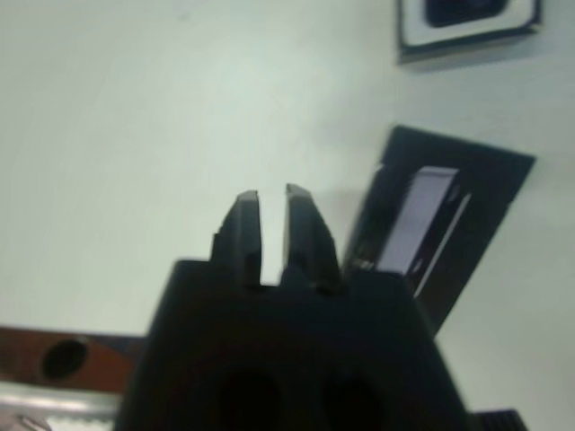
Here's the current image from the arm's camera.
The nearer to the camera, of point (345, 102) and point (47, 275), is point (345, 102).
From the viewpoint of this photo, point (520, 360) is 142mm away.
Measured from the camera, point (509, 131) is 117mm away.
